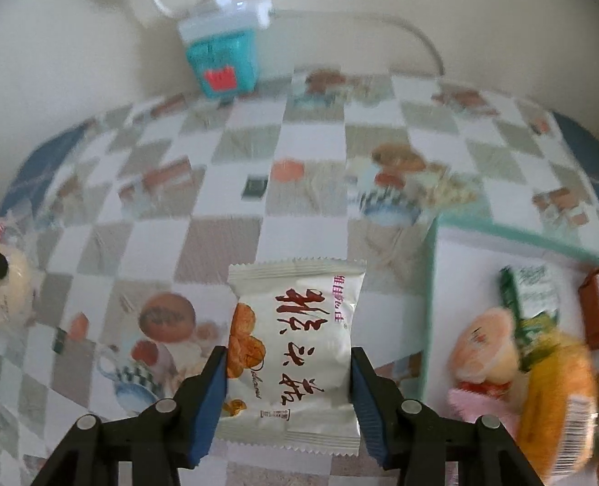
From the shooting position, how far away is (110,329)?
0.613ft

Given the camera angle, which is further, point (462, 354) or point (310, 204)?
point (310, 204)

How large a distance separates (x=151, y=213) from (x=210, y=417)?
219mm

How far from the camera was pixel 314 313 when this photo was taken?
110mm

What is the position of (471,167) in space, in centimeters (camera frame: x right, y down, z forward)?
(17.0, -8.0, 23.3)

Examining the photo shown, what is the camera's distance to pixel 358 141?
259 millimetres

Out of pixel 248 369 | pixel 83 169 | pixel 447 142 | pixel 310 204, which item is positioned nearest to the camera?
pixel 248 369

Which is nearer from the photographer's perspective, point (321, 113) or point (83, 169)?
point (321, 113)

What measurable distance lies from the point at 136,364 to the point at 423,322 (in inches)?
8.27

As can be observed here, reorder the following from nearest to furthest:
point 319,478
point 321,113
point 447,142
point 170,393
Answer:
point 319,478
point 170,393
point 447,142
point 321,113

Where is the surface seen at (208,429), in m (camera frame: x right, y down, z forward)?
(-0.029, 0.059, 0.072)

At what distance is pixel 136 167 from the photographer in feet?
0.934

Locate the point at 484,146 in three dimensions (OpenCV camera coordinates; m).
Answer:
(0.204, -0.114, 0.249)

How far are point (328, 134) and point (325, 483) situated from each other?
0.292 metres

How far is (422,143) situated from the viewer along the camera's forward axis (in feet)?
0.829

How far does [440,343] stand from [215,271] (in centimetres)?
16.8

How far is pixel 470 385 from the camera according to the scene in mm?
131

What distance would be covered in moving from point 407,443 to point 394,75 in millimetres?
408

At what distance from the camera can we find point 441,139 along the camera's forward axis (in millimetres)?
255

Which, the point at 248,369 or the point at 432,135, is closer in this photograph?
the point at 248,369

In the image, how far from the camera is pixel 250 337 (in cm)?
10.6

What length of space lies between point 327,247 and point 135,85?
44.1cm

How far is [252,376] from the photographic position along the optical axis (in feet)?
0.329
